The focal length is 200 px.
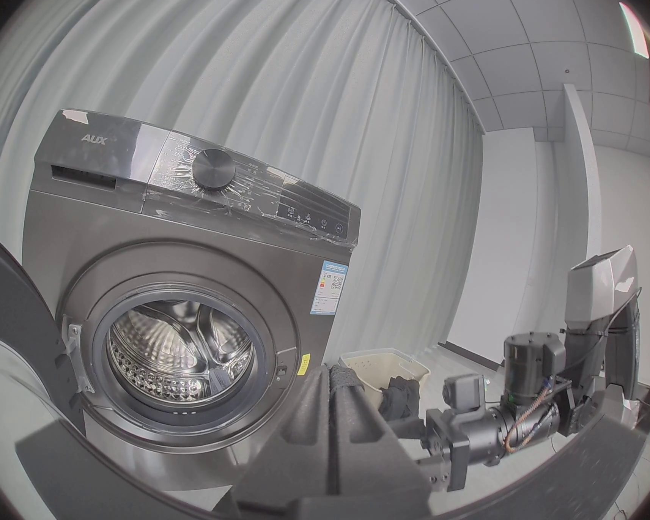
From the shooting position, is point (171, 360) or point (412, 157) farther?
point (412, 157)

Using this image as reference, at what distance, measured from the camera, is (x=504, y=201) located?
1728mm

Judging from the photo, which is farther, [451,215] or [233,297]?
[451,215]

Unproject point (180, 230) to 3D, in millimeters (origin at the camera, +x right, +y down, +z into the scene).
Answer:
(-201, -41, 235)

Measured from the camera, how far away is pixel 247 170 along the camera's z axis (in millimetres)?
274

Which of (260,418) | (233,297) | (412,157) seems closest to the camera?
(233,297)

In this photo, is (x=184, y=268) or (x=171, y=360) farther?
(x=171, y=360)

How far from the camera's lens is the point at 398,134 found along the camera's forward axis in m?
1.02

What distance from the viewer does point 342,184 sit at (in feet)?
2.87

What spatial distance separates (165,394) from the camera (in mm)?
331

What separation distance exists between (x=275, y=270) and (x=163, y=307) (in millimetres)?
417

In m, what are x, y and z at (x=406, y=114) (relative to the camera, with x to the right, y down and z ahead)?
(0.521, -0.941, 1.043)

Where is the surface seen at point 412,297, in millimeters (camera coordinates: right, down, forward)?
(649, 272, 1369)

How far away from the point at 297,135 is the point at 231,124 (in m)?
0.28

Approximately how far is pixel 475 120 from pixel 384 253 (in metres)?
2.54

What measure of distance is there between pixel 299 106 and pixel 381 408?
1.24 m

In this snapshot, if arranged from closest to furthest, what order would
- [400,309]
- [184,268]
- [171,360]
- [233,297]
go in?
[184,268]
[233,297]
[171,360]
[400,309]

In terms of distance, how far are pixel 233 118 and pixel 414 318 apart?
1694 mm

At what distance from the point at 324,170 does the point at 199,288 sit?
2.581 ft

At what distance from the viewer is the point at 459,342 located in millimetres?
1882

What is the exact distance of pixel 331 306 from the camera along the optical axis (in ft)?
1.35

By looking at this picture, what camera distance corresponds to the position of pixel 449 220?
4.978 feet

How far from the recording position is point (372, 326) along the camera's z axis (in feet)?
3.83
